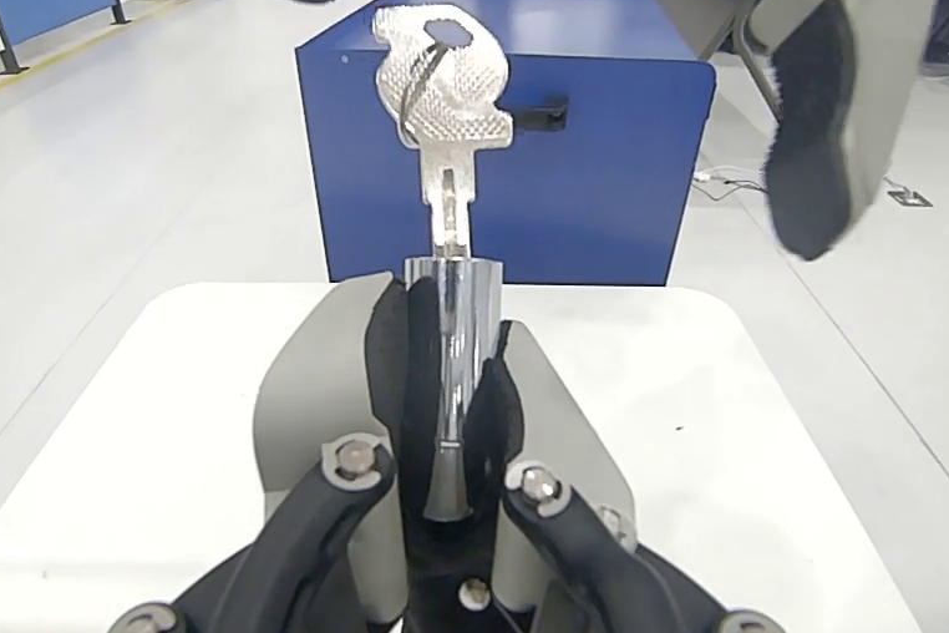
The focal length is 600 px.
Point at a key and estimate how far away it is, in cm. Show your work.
Location: (442, 75)
Endpoints: (437, 6), (455, 255)
Size in the image = sqrt((455 - 437)^2 + (255 - 6)^2) = 250 px
Actual size ≈ 5.2 cm
Depth = focal length * actual size / size in the image = 600 * 5.2 / 250 = 12.5 cm
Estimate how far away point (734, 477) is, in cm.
43.3
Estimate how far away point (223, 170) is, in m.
2.380
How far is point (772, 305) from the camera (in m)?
1.694
